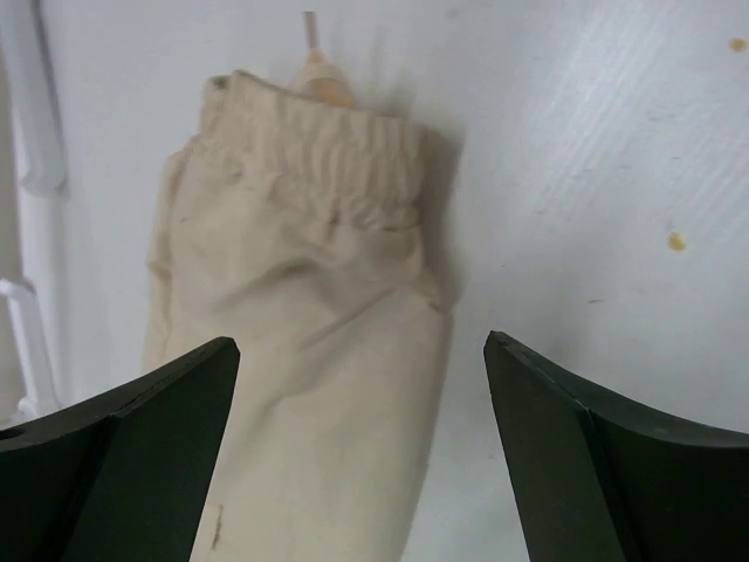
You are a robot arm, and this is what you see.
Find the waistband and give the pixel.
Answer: (328,146)
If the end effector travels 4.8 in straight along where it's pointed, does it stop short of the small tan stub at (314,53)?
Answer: yes
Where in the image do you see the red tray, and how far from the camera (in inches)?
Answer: no red tray in this image
